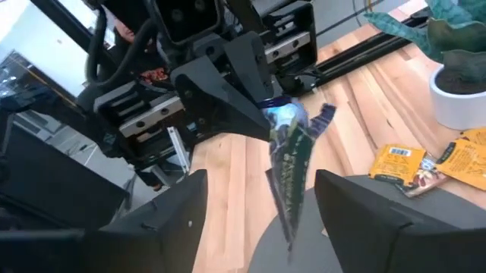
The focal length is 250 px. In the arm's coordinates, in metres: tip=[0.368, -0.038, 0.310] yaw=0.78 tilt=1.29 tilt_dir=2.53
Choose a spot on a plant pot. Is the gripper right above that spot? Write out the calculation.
Plant pot: at (456, 102)
Going straight down, the gripper lands at: (268, 184)
Error right in the image: about 0.201 m
Error up in the image: about 0.233 m
Image right, in the arm's axes = (cos(yaw), sin(yaw)) = (cos(0.78), sin(0.78)) = (0.711, 0.703)
Image up, in the arm's axes = (-sin(yaw), cos(yaw)) = (-0.703, 0.711)
Move = error right * image right + error up * image up = 0.201 * (0.711, 0.703) + 0.233 * (-0.703, 0.711) = (-0.021, 0.307) m
Target = tip + move = (0.368, -0.038) + (-0.021, 0.307) = (0.347, 0.269) m
Length of the move = sqrt((-0.021)^2 + 0.307^2) = 0.308 m
Lined up (within 0.02 m)? 0.308 >= 0.02, so no
